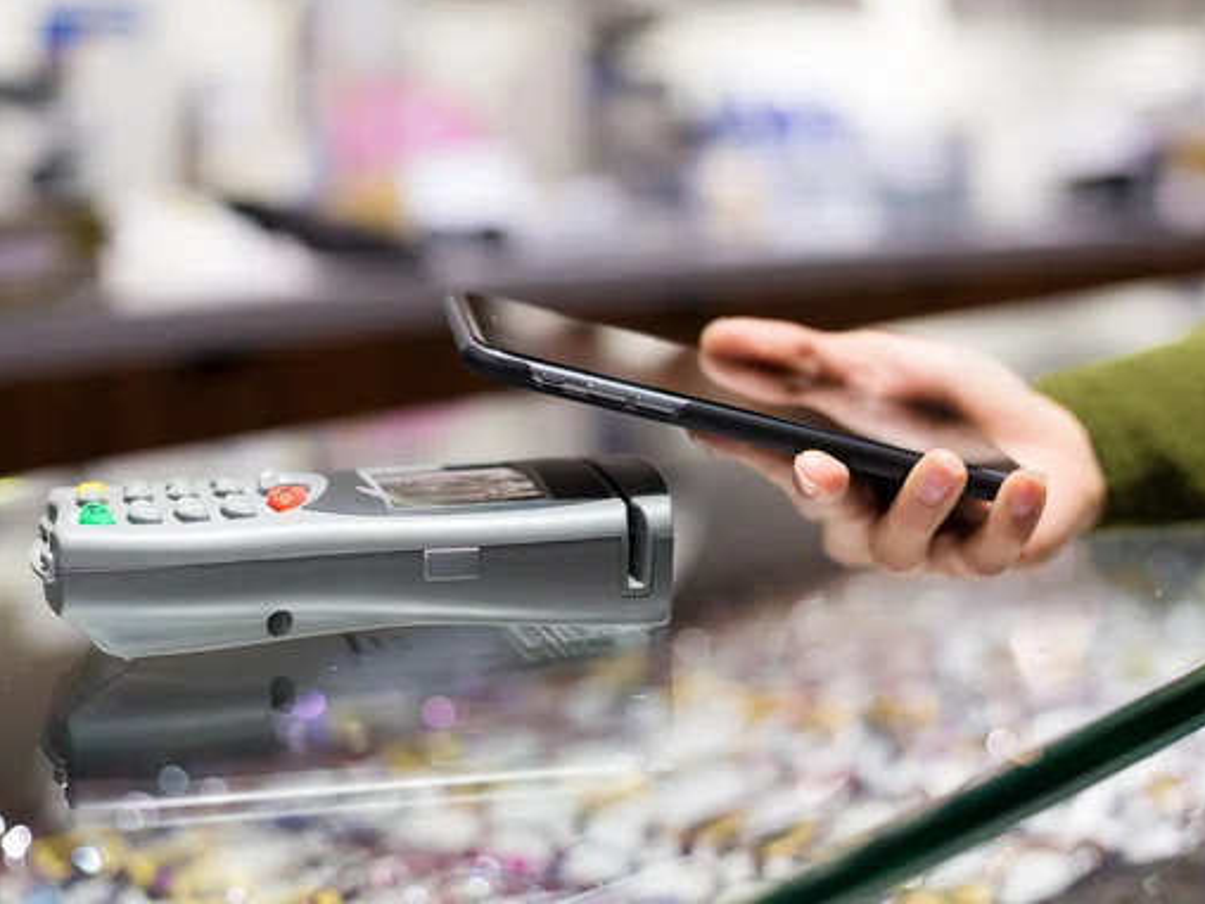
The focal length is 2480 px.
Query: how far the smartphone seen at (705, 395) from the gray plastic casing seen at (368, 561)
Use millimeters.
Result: ~100 millimetres
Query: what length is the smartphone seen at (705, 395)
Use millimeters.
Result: It's about 156 millimetres long.
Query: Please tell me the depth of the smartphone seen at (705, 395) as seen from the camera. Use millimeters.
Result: Somewhere near 664 millimetres.
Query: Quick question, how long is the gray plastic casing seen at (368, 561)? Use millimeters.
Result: Roughly 163 millimetres at its longest.
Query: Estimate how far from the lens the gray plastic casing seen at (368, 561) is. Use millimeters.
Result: About 642 millimetres from the camera.
